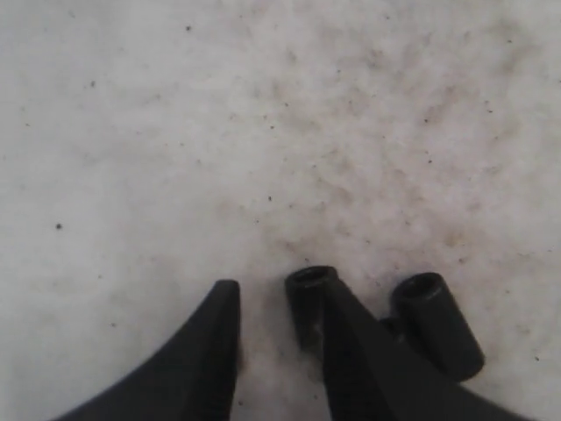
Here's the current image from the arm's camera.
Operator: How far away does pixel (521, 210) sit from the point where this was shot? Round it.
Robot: 16 centimeters
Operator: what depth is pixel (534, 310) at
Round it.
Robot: 16 centimeters
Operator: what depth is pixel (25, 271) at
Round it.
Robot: 14 centimeters
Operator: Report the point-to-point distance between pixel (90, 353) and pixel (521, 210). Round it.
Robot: 16 centimeters
